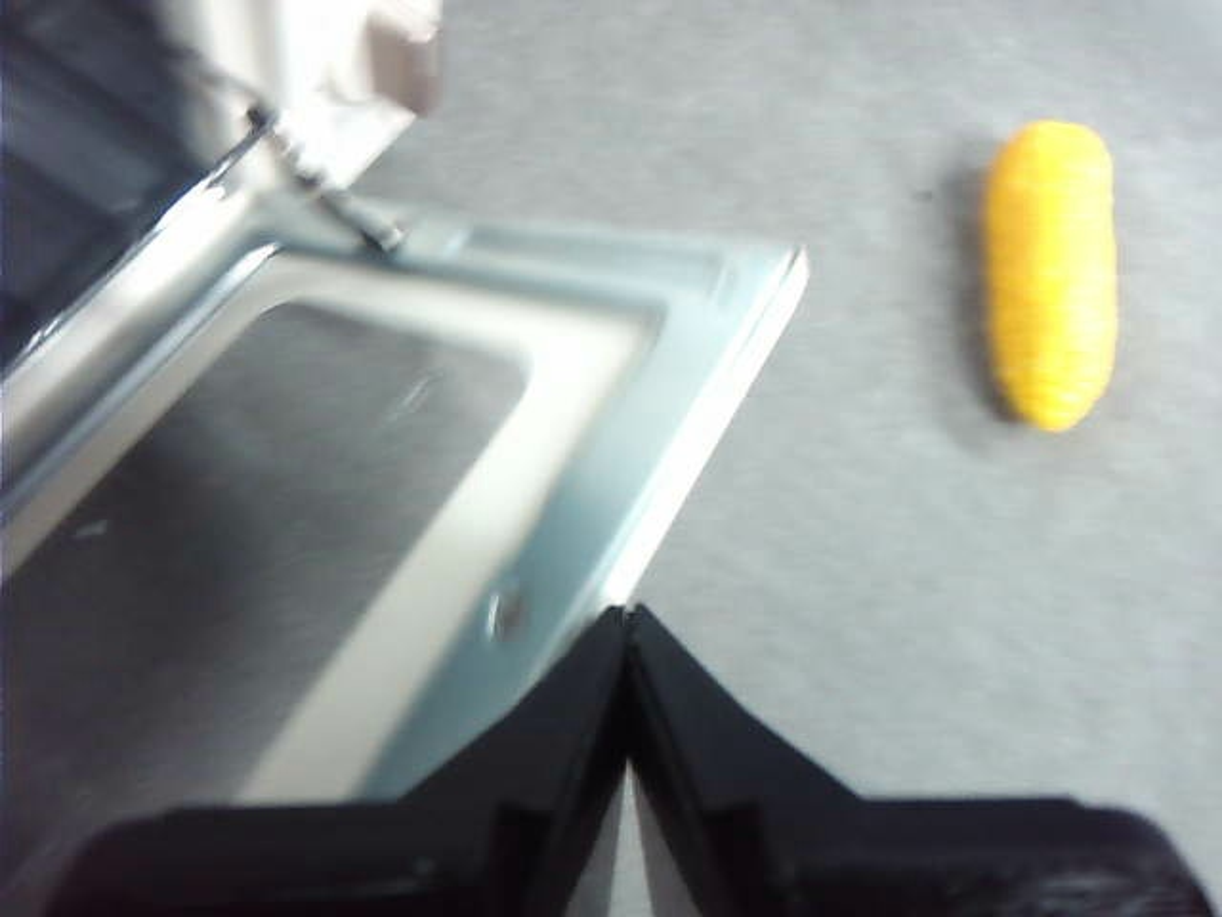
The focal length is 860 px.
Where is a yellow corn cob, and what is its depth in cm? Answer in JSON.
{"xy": [1047, 270], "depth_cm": 33.1}
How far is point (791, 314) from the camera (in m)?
0.333
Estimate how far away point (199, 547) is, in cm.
25.0
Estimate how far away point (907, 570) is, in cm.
30.9
